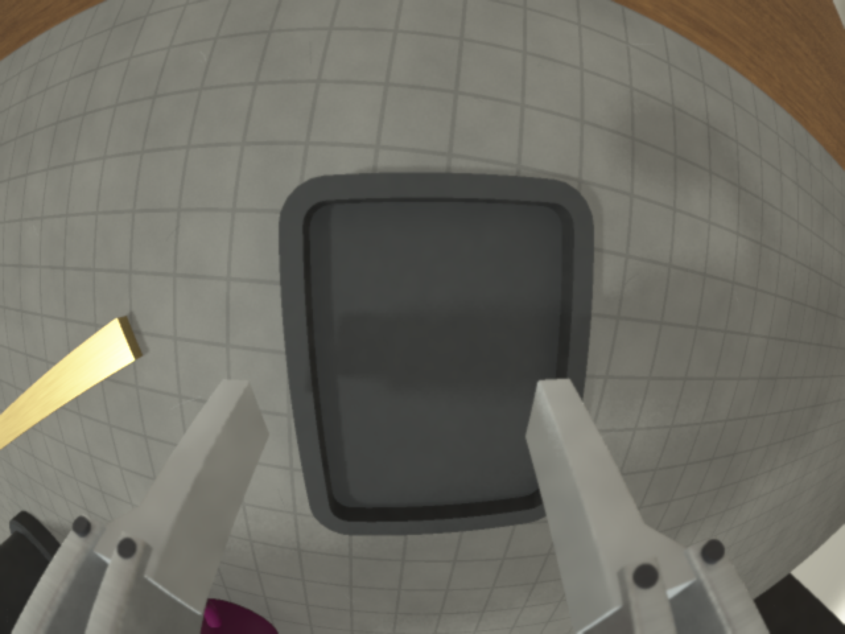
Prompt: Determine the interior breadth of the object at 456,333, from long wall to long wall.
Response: roughly 3.6 inches

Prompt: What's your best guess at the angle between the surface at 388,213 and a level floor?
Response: roughly 0°

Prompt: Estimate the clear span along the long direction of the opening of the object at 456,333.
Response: roughly 4.8 inches

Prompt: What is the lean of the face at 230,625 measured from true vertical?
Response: roughly 5°

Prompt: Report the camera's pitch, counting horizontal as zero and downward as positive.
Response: roughly 79°

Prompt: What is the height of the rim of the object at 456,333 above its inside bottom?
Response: roughly 0.4 inches

